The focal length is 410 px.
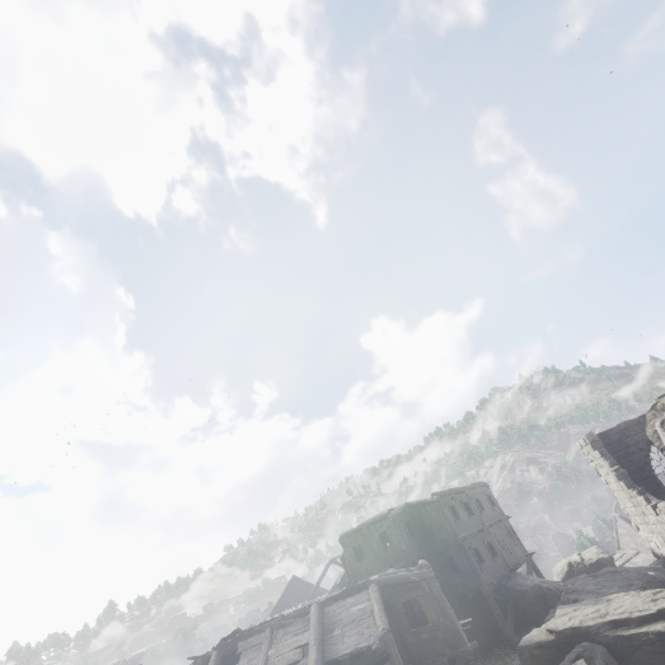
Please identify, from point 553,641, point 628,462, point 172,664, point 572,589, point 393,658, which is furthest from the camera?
point 172,664

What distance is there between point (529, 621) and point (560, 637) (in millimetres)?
11767

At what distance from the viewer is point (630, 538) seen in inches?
1476

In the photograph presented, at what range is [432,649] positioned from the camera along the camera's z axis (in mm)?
14679

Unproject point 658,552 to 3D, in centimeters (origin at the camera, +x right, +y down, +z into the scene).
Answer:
(1546, 1065, 1945)

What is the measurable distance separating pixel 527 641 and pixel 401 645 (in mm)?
5466

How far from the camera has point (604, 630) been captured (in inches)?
574

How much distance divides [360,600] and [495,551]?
15.6 meters

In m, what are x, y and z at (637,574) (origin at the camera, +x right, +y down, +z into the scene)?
(14.68, 11.83, 19.59)

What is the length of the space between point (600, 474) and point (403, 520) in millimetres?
11340

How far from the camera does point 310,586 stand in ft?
156

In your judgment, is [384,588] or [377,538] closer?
[384,588]

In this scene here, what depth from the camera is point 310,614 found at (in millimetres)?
15263

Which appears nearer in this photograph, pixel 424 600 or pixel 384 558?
pixel 424 600

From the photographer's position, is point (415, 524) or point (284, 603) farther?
point (284, 603)

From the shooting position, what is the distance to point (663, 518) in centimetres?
1759

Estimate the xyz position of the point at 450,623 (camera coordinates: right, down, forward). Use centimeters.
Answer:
(442, 1109, 1489)

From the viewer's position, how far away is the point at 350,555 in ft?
86.6

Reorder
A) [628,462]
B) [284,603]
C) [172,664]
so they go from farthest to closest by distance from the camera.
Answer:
[172,664], [284,603], [628,462]

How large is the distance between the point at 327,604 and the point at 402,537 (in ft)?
29.5

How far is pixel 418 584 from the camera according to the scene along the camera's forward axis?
15716mm

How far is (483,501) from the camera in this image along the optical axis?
30.5 meters

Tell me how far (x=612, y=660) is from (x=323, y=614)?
10.0 m
